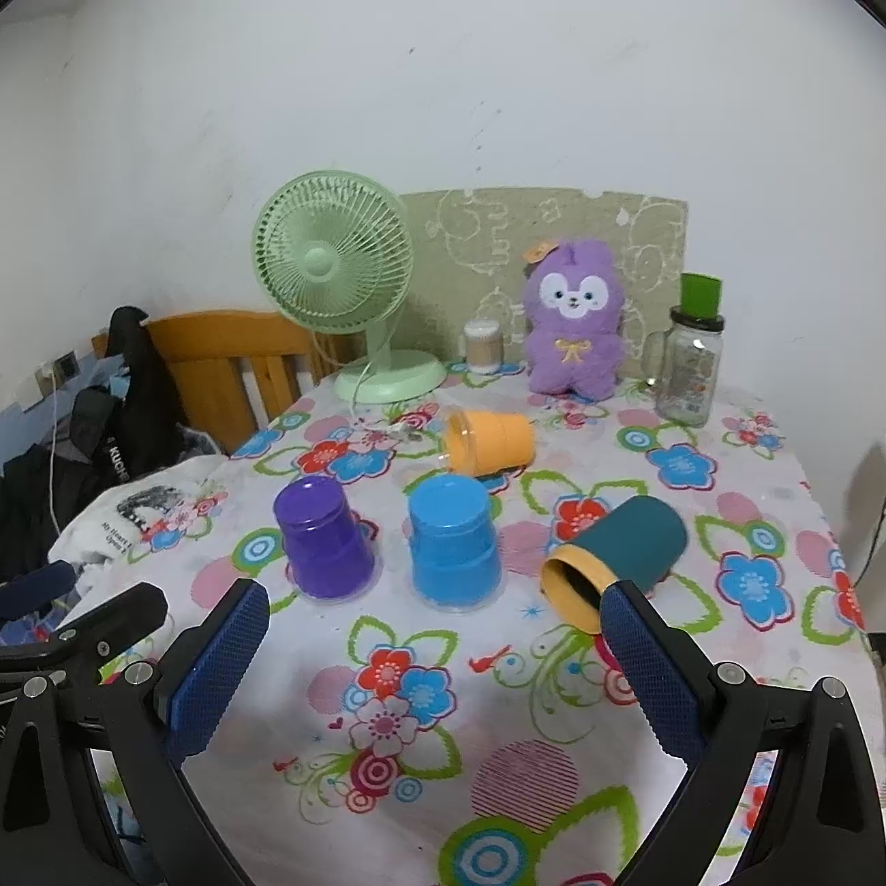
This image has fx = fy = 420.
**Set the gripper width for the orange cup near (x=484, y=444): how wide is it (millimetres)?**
Approx. 58 mm.

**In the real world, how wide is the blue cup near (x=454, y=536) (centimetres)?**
Approx. 5.8 cm.

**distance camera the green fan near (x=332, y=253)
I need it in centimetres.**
Approx. 42.9 cm.

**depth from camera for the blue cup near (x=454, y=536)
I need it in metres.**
Approx. 0.255 m.

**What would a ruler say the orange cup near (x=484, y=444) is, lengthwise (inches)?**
Approx. 3.6 in.

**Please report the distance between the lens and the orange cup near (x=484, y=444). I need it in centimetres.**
Approx. 37.6 cm.

